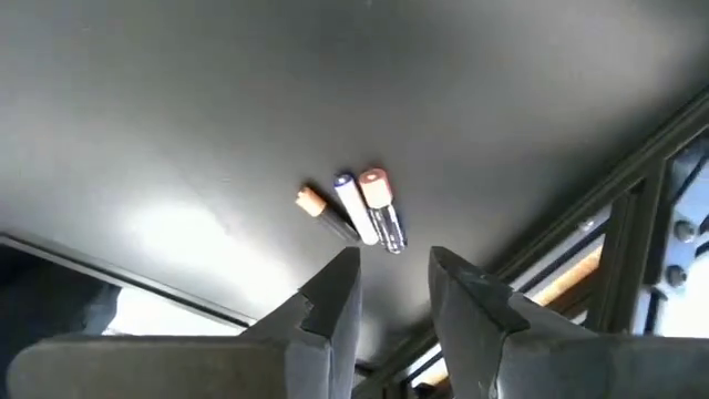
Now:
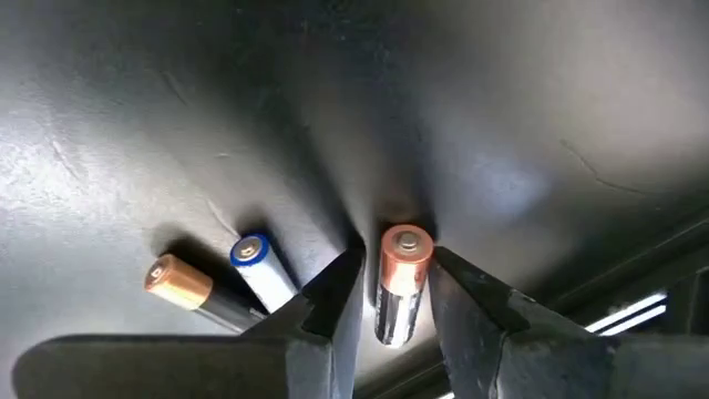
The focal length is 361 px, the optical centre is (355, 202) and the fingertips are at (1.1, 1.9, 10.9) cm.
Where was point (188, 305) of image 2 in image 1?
[313, 213]
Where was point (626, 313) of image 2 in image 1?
[590, 228]
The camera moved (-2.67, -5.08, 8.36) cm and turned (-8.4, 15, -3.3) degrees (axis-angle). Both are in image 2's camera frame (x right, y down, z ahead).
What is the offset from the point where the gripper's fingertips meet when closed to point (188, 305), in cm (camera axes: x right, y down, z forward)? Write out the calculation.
In image 1: (313, 213)
Lens distortion: small
Without the rotation = (313, 213) rotated by (8.4, -15, 3.3) degrees = (212, 153)
Disparity in y = 153 − 305 = -152 px
Pixels from centre = 153 − 202 = -49 px
Depth = (focal length × move down − pixels from centre × move ahead) ÷ disparity = (361 × (-5.08) − (-49) × 8.36) ÷ (-152) = (-1833.88 − (-409.64)) ÷ (-152) = -1424.24 ÷ (-152) = 9.4 cm
Right of the camera = (x − centre x) × depth ÷ focal length = (188 − 355) × 9.4 ÷ 361 = -4.3 cm
Down from the camera = (y − centre y) × depth ÷ focal length = (305 − 202) × 9.4 ÷ 361 = 2.7 cm
Offset = (right, down, depth) − fingertips = (-4.3, 2.7, 9.4) − (1.1, 1.9, 10.9) = (-5.4, 0.8, -1.5) cm
Between the fingers? no
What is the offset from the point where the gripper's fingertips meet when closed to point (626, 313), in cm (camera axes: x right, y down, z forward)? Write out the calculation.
In image 1: (590, 228)
Lens distortion: small
Without the rotation = (590, 228) rotated by (8.4, -15, 3.3) degrees = (472, 184)
Disparity in x = 472 − 626 = -154 px
Pixels from centre = 472 − 355 = 117 px
Depth = (focal length × move right − pixels from centre × move ahead) ÷ disparity = (361 × (-2.67) − 117 × 8.36) ÷ (-154) = (-963.87 − 978.12) ÷ (-154) = -1941.99 ÷ (-154) = 12.6 cm
Right of the camera = (x − centre x) × depth ÷ focal length = (626 − 355) × 12.6 ÷ 361 = 9.5 cm
Down from the camera = (y − centre y) × depth ÷ focal length = (313 − 202) × 12.6 ÷ 361 = 3.9 cm
Offset = (right, down, depth) − fingertips = (9.5, 3.9, 12.6) − (1.1, 1.9, 10.9) = (8.4, 2.0, 1.7) cm
Between the fingers? no
